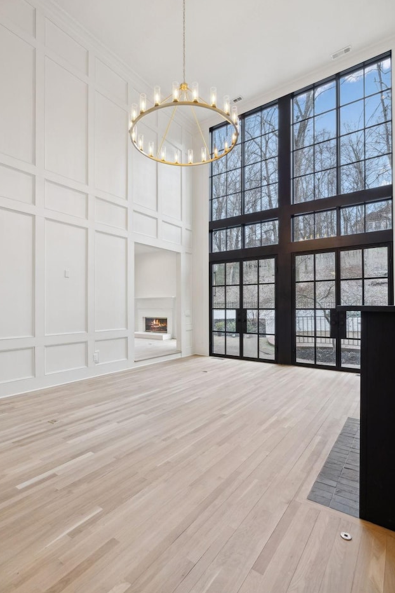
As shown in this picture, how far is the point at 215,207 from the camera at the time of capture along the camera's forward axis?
7.62 m

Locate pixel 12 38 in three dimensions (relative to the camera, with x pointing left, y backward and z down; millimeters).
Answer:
(2626, -4388, -3656)

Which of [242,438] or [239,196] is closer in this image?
[242,438]

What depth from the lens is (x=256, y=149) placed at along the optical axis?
7.02 metres

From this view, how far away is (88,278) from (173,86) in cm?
316

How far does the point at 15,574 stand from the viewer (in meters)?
1.41

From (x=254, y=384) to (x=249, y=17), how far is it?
5973 millimetres

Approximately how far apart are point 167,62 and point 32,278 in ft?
15.9

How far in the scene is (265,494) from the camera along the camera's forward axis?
2.03m

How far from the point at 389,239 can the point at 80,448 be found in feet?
18.2

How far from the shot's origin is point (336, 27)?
531 cm

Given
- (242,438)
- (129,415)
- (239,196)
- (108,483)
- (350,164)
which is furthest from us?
(239,196)

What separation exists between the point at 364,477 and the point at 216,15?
651 centimetres

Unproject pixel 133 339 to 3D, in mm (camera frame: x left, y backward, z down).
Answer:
(1262, -6128, 854)

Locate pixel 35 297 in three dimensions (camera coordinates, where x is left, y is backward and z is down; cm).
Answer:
(238, -456, 1)

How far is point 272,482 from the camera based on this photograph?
2.17 metres

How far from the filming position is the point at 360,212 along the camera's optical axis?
5750mm

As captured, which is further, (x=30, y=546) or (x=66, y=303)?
(x=66, y=303)

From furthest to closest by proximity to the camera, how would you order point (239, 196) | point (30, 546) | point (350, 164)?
point (239, 196) > point (350, 164) > point (30, 546)

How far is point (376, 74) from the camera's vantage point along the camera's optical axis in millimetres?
5733

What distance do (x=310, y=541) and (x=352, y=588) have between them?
285mm

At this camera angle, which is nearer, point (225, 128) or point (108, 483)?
point (108, 483)

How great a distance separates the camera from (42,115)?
15.5 feet
